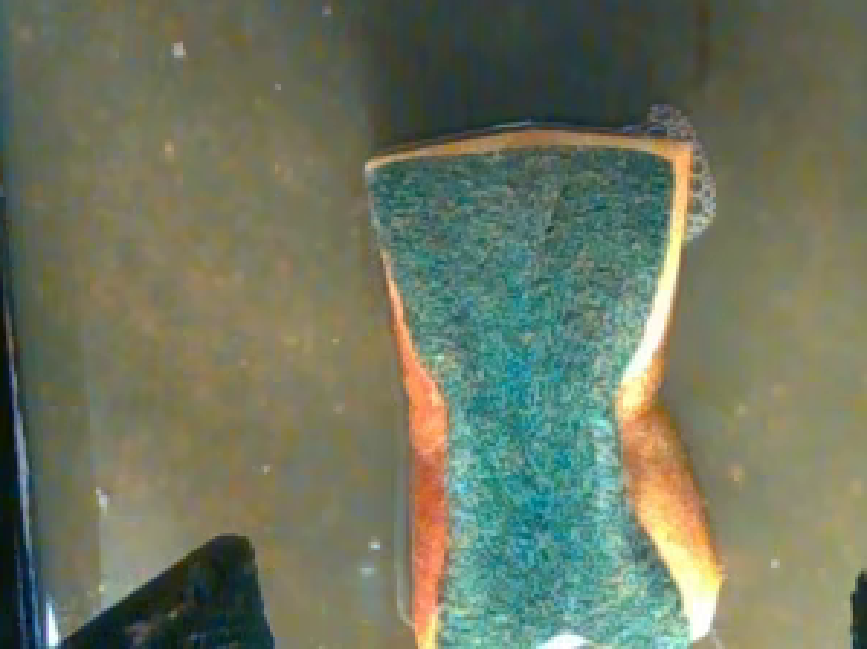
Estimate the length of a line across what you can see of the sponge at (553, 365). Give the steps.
Physical size ≈ 8.4 cm
Opposite edges: (529, 128), (581, 641)
Size in the image = √((581 − 529)² + (641 − 128)²) = 516 px
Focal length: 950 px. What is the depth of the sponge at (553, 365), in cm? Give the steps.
Depth = focal length × physical size ÷ size in the image = 950 × 8.4 ÷ 516 = 15.5 cm
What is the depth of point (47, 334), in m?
0.177
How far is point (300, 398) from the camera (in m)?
0.180
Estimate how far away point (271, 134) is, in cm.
17.5
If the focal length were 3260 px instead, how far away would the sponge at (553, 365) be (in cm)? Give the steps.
Depth = focal length × physical size ÷ size in the image = 3260 × 8.4 ÷ 516 = 53.1 cm
